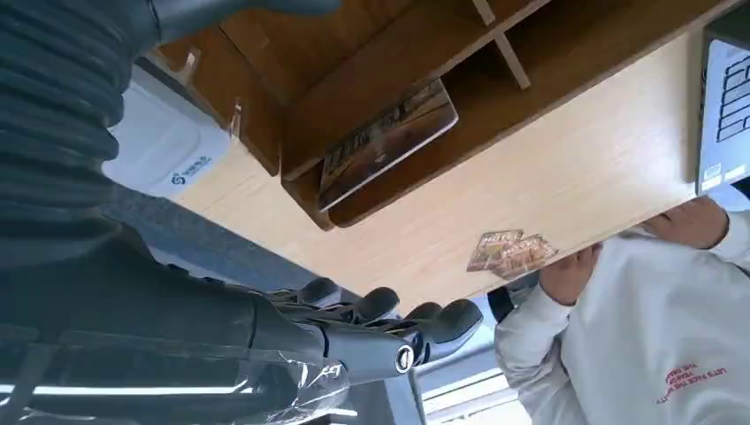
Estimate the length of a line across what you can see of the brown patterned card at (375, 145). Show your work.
Actual span ≈ 5.6 cm
Opposite edges: (319, 183), (450, 97)
Apparent span = √((450 − 319)² + (183 − 97)²) = 157 px
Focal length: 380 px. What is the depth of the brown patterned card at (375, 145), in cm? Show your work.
Depth = focal length × actual span / apparent span = 380 × 5.6 / 157 = 13.6 cm
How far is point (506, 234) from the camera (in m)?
0.47
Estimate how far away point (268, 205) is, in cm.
35.4
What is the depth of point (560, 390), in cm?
83.5
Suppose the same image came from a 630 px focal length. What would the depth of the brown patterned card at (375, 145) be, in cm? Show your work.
Depth = focal length × actual span / apparent span = 630 × 5.6 / 157 = 22.5 cm
